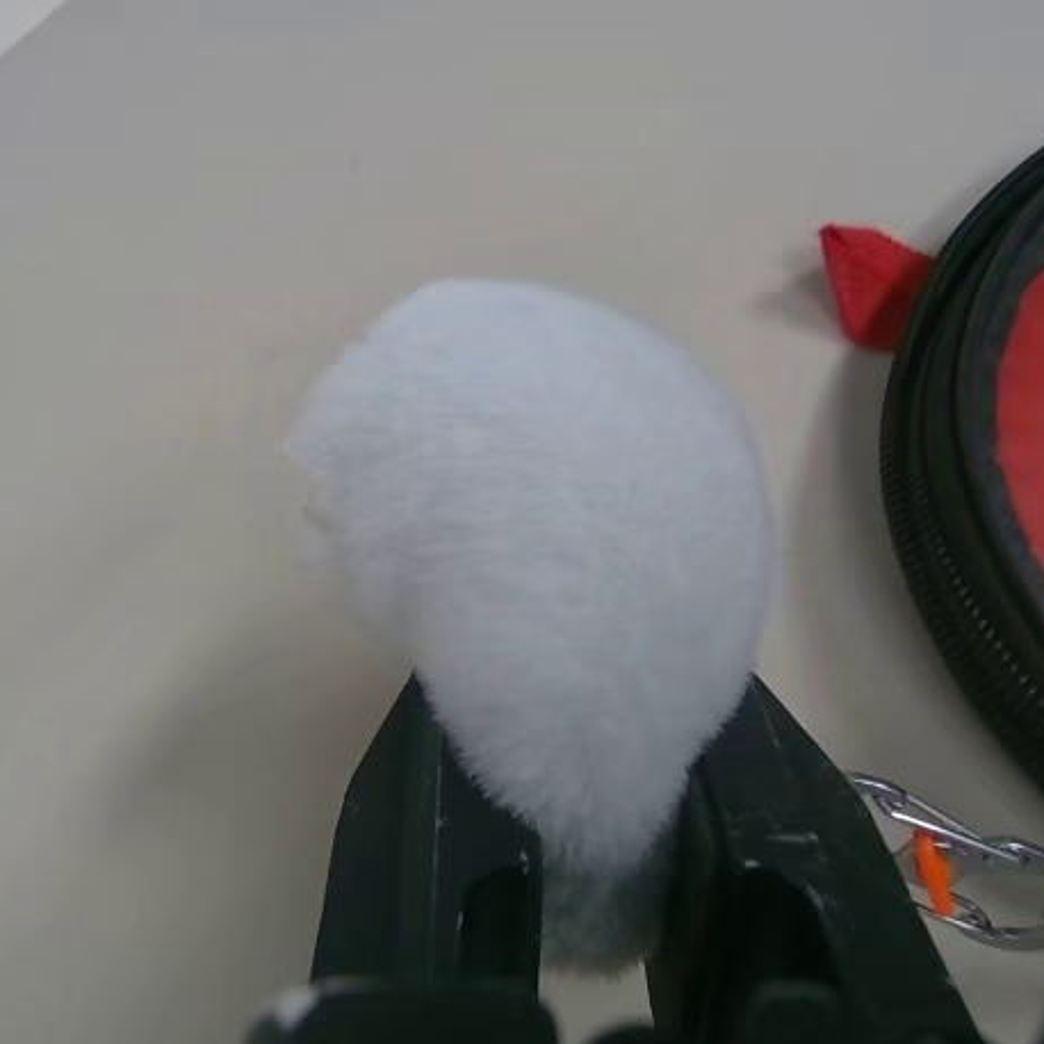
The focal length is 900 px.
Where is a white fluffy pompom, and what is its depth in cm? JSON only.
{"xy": [539, 507], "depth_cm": 6.6}
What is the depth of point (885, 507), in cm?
15.4
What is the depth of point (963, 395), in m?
0.147
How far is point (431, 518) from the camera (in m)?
0.069
